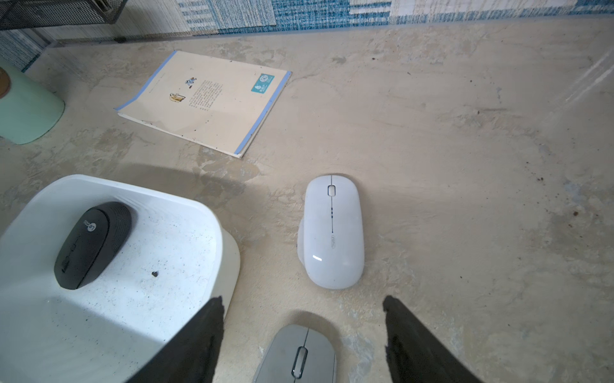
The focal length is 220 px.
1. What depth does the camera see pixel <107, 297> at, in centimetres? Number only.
24.8
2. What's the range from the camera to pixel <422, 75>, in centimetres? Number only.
30.7
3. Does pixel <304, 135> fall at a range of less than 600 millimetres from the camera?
yes
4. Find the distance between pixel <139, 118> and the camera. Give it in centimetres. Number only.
36.2
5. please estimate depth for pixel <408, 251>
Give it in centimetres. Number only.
21.7
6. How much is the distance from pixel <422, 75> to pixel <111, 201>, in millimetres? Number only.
451
